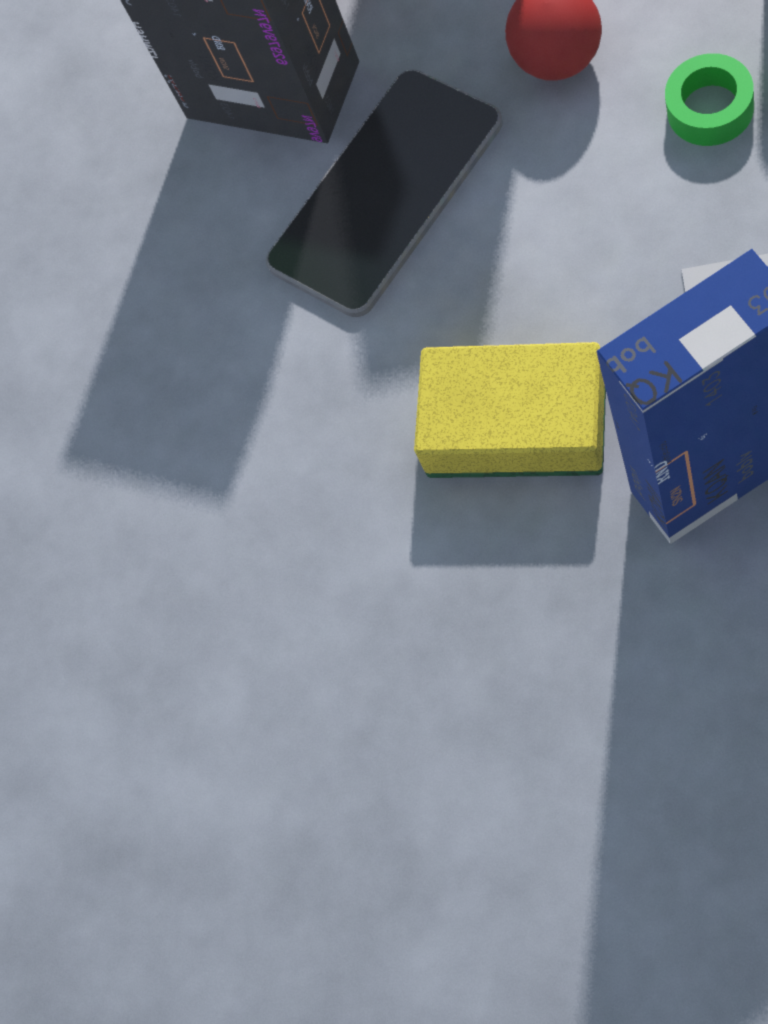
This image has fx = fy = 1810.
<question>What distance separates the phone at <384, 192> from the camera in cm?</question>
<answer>Approx. 107.4 cm</answer>
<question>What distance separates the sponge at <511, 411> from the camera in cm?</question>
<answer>Approx. 97.2 cm</answer>
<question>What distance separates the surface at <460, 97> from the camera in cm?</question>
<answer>Approx. 108.6 cm</answer>
